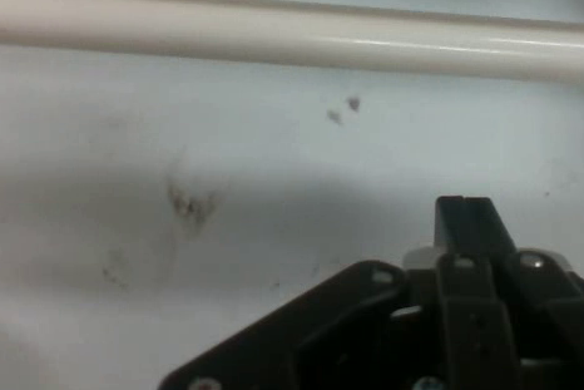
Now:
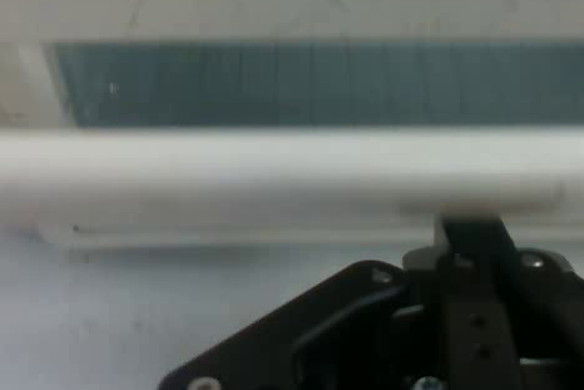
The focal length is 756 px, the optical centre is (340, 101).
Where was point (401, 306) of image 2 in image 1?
moved
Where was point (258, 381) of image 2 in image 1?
on the gripper
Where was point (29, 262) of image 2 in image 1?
out of view
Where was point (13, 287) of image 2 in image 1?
out of view
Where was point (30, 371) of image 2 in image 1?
out of view
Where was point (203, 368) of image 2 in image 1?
on the gripper
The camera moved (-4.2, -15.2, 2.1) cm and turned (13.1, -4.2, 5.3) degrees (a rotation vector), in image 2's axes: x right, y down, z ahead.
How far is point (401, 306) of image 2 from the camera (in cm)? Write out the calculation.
In image 1: it moved, so can't triangulate
Depth: about 12.9 cm
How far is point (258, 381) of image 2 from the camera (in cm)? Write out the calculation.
In image 1: it moves with the camera, so can't triangulate
Depth: about 10.1 cm
